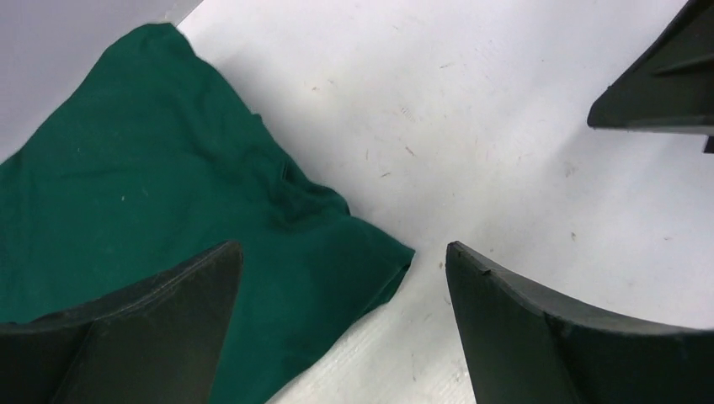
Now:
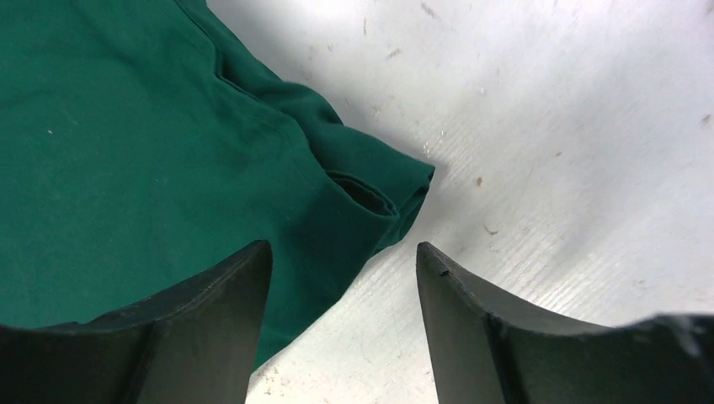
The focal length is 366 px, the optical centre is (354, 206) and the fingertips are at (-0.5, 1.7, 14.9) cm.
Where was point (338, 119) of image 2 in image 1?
[349, 212]
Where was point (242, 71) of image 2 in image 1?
[299, 176]
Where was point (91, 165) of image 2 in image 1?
[149, 227]
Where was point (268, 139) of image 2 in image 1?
[310, 219]
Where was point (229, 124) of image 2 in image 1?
[279, 207]
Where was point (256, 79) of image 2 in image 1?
[308, 182]
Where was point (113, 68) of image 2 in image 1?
[192, 160]
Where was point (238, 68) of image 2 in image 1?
[296, 174]
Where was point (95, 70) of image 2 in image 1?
[177, 159]
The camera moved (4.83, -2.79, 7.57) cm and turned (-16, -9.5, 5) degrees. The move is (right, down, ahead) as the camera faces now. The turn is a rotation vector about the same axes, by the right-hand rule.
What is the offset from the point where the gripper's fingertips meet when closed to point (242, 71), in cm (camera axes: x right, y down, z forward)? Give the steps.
Same point in image 1: (299, 176)
Lens distortion: small
Without the rotation = (299, 176) rotated by (16, 9.5, -5) degrees = (352, 71)
Shift in x = 352 - 242 = 110 px
Pixels from centre = 352 - 354 = -2 px
Depth = (focal length * move right - pixels from centre * move ahead) / shift = (366 * 4.83 - (-2) * 7.57) / 110 = (1767.78 - (-15.14)) / 110 = 1782.92 / 110 = 16.2 cm
Right of the camera = (x - centre x) * depth / focal length = (242 - 354) * 16.2 / 366 = -5.0 cm
Down from the camera = (y - centre y) * depth / focal length = (71 - 206) * 16.2 / 366 = -6.0 cm
From the fingertips = (right, down, depth) - fingertips = (-5.0, -6.0, 16.2) - (-0.5, 1.7, 14.9) = (-4.5, -7.7, 1.3) cm
Between the fingers? no
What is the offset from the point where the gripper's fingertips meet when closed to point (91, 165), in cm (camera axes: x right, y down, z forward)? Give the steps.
Same point in image 1: (149, 227)
Lens distortion: small
Without the rotation = (149, 227) rotated by (16, 9.5, -5) degrees = (218, 140)
Shift in x = 218 - 91 = 127 px
Pixels from centre = 218 - 354 = -136 px
Depth = (focal length * move right - pixels from centre * move ahead) / shift = (366 * 4.83 - (-136) * 7.57) / 127 = (1767.78 - (-1029.52)) / 127 = 2797.3 / 127 = 22.0 cm
Right of the camera ~ -16.1 cm
Down from the camera ~ -2.5 cm
From the fingertips = (right, down, depth) - fingertips = (-16.1, -2.5, 22.0) - (-0.5, 1.7, 14.9) = (-15.6, -4.2, 7.1) cm
Between the fingers? no
